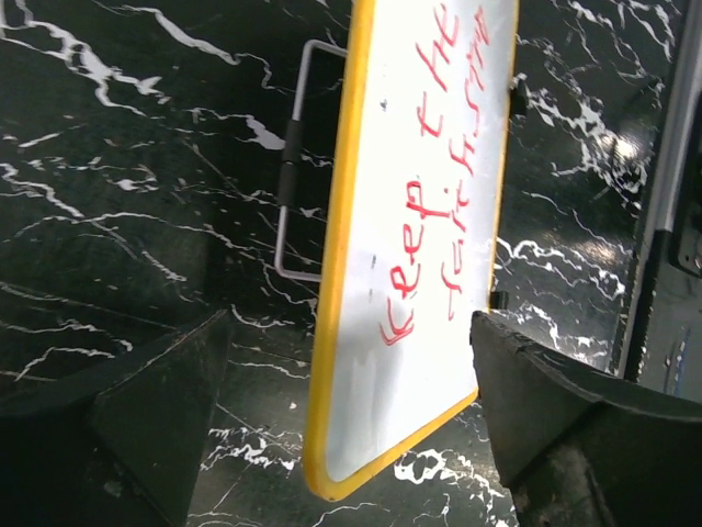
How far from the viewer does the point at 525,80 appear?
35.3cm

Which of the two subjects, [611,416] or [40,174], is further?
[40,174]

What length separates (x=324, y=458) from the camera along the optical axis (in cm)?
12.7

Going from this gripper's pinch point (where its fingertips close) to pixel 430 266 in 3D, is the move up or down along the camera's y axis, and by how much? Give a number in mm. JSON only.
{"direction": "up", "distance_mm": 20}

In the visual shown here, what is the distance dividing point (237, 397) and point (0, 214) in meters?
0.156

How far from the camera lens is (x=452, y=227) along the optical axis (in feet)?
0.714

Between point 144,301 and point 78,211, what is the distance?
0.189 feet

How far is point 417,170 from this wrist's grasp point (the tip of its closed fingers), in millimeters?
68

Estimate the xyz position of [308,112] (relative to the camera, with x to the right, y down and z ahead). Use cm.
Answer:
(-2.8, -10.0, 27.5)

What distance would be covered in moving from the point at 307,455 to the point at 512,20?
1.040 feet

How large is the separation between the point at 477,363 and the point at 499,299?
0.202 metres

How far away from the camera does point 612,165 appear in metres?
0.398

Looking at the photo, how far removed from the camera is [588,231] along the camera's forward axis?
38.3 cm

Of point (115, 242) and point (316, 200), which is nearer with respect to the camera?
point (115, 242)

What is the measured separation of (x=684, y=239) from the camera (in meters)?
0.427

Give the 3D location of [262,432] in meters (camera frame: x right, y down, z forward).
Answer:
(-0.055, 0.101, 0.262)

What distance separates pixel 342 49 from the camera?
28.4cm

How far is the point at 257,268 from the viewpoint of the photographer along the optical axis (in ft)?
0.858

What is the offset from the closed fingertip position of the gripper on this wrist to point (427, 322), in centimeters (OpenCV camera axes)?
(3.6, 0.6, 4.6)

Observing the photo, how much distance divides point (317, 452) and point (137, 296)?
0.158m

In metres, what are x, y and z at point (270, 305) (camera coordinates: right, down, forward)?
(-0.051, 0.024, 0.265)

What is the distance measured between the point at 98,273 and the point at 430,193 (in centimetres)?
17.8

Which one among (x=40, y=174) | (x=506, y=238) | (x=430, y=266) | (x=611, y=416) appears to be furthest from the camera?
(x=506, y=238)

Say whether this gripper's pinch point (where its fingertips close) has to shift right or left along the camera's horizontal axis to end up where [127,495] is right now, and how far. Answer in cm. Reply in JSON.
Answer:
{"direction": "left", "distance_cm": 4.0}

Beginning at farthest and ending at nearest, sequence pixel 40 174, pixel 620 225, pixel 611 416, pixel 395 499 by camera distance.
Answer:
pixel 620 225
pixel 395 499
pixel 40 174
pixel 611 416

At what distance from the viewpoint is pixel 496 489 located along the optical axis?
0.353ft

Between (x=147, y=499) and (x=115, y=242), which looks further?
(x=115, y=242)
